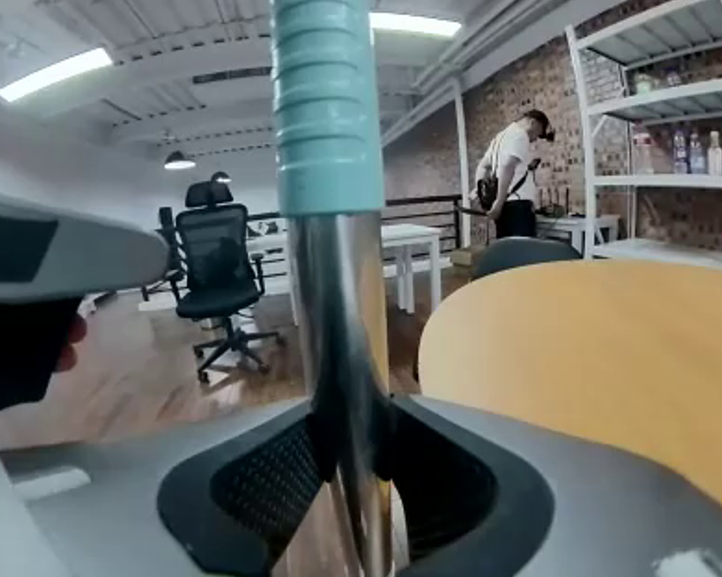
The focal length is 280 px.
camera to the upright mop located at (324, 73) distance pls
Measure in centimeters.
6 centimetres
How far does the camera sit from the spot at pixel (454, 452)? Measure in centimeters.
7 centimetres
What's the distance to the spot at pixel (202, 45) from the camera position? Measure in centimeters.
218 centimetres
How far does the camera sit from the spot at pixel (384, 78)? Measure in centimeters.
338 centimetres
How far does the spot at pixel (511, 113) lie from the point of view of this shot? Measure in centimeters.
244 centimetres
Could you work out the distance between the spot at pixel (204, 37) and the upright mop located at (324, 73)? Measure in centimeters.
368 centimetres
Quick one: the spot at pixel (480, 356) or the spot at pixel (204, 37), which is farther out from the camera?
The spot at pixel (204, 37)
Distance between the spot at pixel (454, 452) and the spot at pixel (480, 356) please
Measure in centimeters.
34 centimetres
